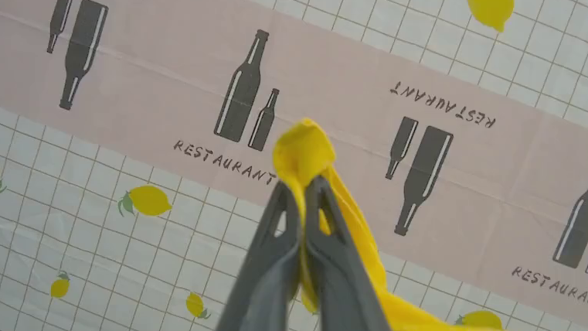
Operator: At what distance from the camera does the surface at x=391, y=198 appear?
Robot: 62.5 centimeters
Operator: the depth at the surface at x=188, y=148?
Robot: 61.9 centimeters
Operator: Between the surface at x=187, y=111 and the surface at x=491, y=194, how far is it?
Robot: 51.7 centimeters
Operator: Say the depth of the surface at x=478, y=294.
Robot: 63.5 centimeters
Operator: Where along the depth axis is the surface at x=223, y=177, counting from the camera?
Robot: 62.3 centimeters
